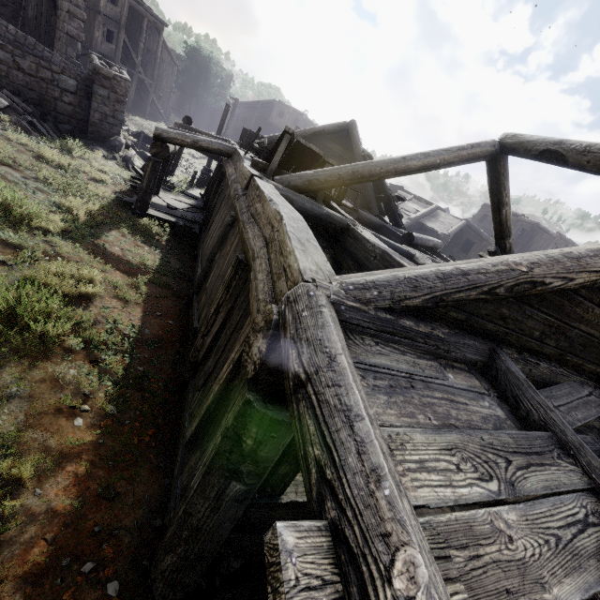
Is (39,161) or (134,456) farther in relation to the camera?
(39,161)

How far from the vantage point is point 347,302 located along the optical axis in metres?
2.26

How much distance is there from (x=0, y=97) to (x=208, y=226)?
29.8 feet

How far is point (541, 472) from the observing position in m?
2.01

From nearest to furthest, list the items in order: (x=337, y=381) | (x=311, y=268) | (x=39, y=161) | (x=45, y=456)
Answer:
1. (x=337, y=381)
2. (x=311, y=268)
3. (x=45, y=456)
4. (x=39, y=161)

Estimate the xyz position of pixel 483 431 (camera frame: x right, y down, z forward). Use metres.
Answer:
(1.27, 0.91, 2.07)

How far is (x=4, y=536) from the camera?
9.33ft

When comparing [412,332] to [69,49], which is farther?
[69,49]

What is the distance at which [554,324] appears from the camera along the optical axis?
10.4 ft

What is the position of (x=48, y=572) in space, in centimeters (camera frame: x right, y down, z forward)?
(-236, 256, 282)

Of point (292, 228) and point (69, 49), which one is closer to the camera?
point (292, 228)

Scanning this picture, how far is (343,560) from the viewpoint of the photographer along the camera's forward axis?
1112 millimetres

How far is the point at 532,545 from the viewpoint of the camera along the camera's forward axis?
1541 millimetres

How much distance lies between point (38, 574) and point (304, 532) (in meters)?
3.37

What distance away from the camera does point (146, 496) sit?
11.8 feet

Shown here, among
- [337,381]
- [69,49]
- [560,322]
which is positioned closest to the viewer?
[337,381]

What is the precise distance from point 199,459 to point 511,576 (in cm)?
275

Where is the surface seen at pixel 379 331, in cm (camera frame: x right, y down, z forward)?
(63, 25, 237)

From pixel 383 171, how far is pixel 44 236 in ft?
24.4

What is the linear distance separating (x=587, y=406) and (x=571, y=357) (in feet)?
2.42

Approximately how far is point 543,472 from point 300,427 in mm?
1783

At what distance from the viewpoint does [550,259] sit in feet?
8.59

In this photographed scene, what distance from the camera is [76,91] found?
12.7 meters
